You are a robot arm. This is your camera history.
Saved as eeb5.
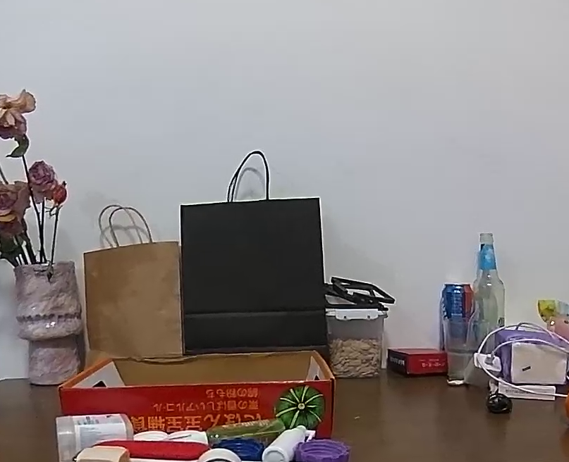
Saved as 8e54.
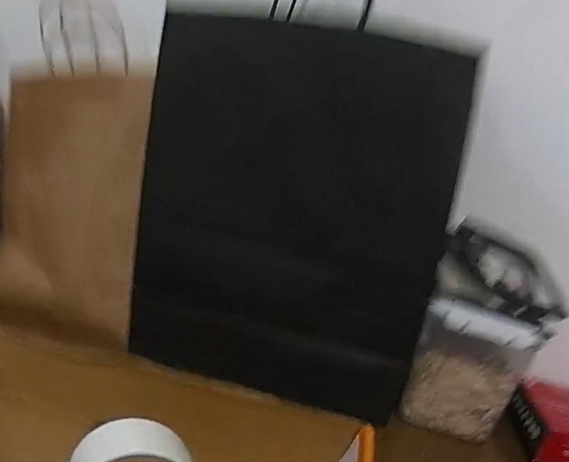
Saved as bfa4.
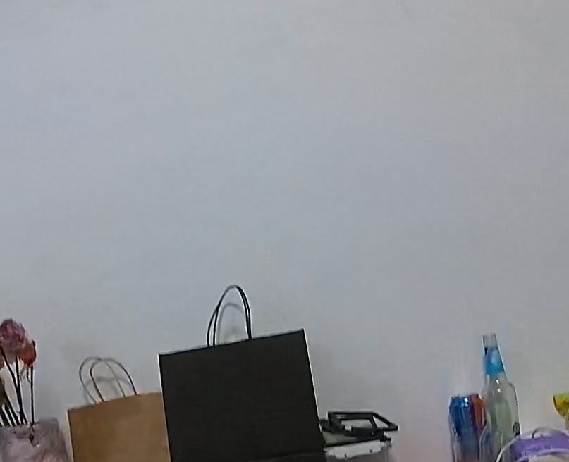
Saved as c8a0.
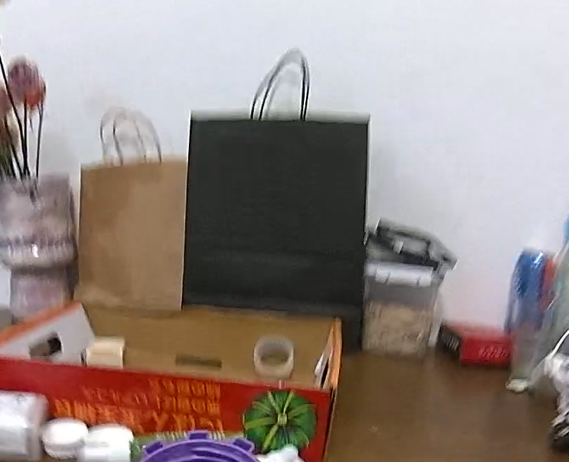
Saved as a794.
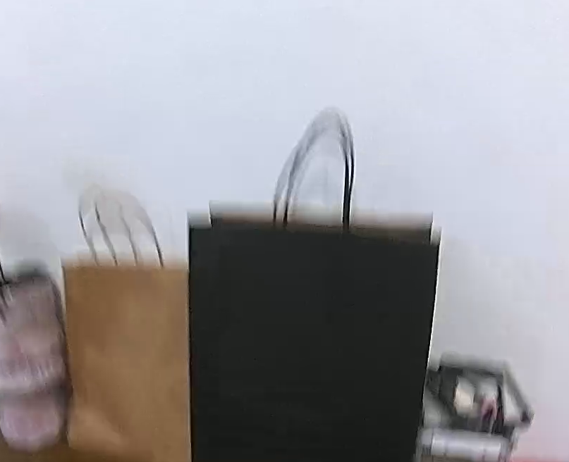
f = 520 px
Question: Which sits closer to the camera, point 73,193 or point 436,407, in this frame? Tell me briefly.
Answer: Closer: point 436,407

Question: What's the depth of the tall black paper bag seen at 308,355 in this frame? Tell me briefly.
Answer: Approximately 51.5 cm.

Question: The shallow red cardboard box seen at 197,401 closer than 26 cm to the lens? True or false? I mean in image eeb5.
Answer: false

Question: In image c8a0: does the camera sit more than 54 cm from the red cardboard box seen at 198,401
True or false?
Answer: false

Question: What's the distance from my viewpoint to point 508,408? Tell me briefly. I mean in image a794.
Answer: Roughly 51.1 cm from the viewpoint.

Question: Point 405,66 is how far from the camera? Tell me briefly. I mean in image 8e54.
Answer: The camera is 36.9 cm from point 405,66.

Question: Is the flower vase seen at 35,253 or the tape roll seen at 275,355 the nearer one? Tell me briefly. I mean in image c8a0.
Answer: That's the tape roll.

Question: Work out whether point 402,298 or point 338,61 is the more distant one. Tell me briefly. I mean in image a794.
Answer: Point 338,61 sits farther back.

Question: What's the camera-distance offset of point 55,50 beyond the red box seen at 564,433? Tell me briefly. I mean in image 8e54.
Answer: by 12.0 cm

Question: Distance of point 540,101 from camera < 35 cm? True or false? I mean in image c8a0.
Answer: false

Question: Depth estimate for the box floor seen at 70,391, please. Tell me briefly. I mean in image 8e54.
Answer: 35.7 cm from the camera.

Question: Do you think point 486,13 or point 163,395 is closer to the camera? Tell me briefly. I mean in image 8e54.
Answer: Point 163,395 is closer.

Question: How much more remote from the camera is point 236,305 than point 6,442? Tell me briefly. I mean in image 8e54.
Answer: 12.2 cm.

